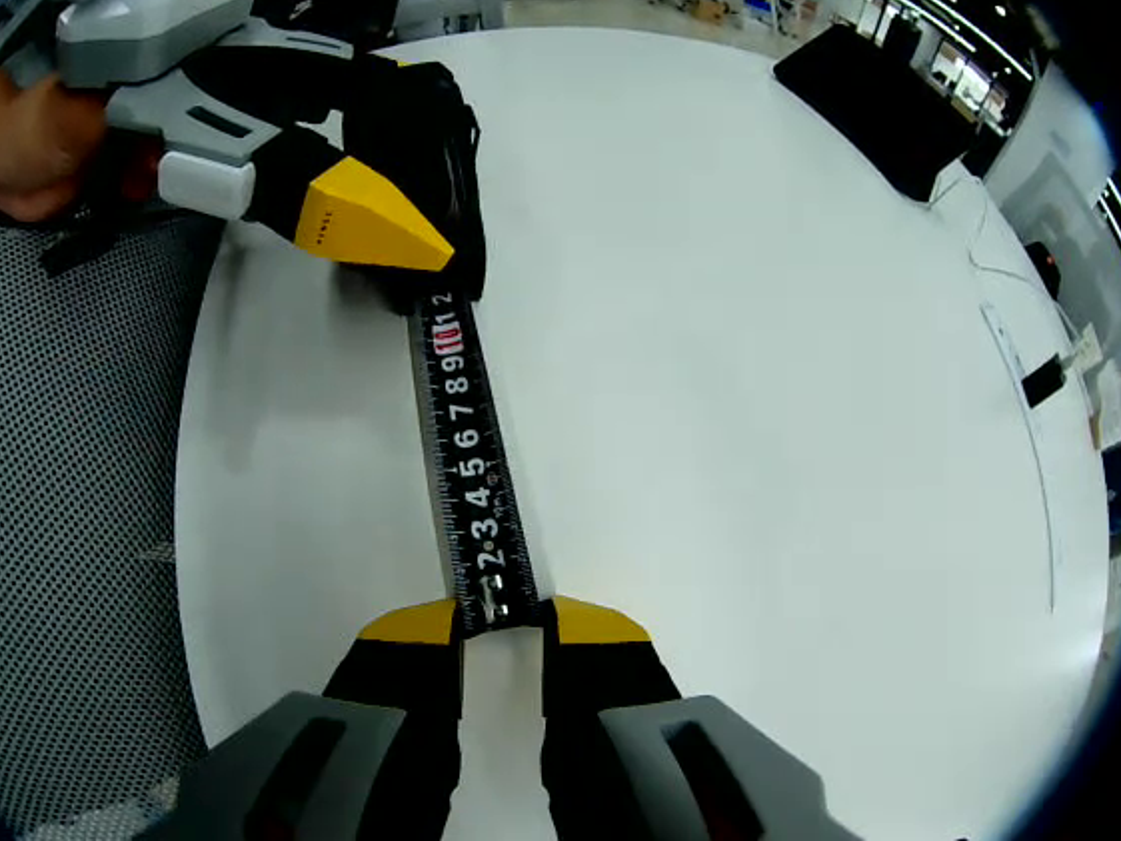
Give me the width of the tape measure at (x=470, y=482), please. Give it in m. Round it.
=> Approximately 0.02 metres.
